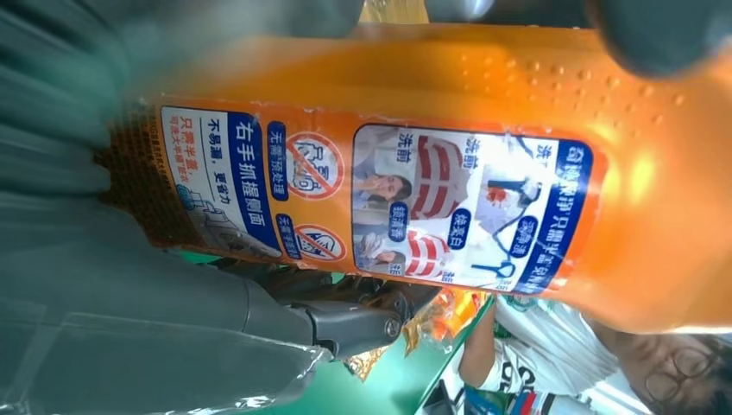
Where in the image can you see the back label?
(381, 208)

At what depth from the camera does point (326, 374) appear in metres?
0.460

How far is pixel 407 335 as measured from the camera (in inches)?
23.57

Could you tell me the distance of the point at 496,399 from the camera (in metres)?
2.288
